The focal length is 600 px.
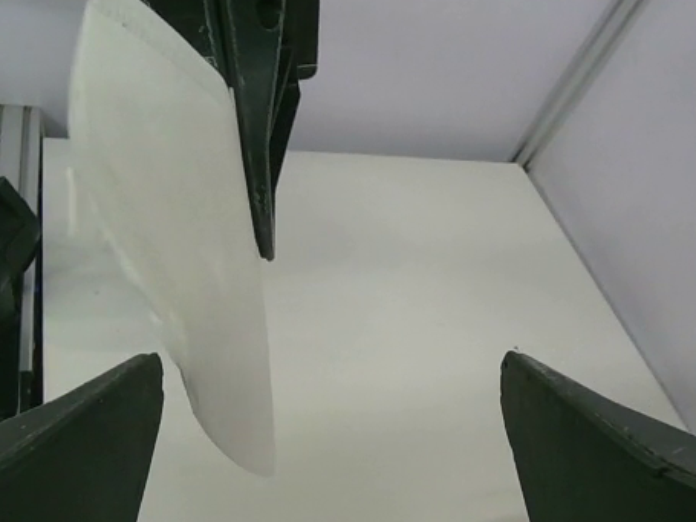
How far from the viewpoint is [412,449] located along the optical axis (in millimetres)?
579

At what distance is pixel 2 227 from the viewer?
447mm

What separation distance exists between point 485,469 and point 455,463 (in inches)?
1.30

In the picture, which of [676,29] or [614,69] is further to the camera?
[614,69]

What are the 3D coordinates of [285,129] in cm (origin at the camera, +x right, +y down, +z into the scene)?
(-2.5, -5.2, 24.0)

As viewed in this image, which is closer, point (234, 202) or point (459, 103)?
point (234, 202)

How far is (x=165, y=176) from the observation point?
0.135 meters

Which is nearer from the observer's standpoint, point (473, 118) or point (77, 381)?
point (77, 381)

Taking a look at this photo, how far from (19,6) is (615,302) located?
0.829 metres

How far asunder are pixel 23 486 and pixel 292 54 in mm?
190

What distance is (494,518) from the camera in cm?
55.7

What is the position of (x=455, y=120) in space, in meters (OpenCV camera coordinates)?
(0.162, -0.213, 0.926)

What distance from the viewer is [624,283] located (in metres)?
0.835

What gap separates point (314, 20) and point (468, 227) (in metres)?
0.643

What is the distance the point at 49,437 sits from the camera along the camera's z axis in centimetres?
9.0

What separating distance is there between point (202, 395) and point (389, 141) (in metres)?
0.807

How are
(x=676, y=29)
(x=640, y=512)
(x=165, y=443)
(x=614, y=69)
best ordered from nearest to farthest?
(x=640, y=512) → (x=165, y=443) → (x=676, y=29) → (x=614, y=69)

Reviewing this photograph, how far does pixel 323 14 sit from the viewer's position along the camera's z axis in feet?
2.433

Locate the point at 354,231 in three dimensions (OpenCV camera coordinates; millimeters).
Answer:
(7, -36, 762)

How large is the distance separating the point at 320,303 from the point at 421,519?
9.86 inches

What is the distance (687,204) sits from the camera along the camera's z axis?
2.463 feet

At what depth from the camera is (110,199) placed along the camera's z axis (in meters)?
0.124

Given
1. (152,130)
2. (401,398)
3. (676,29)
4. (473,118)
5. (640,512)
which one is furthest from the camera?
(473,118)
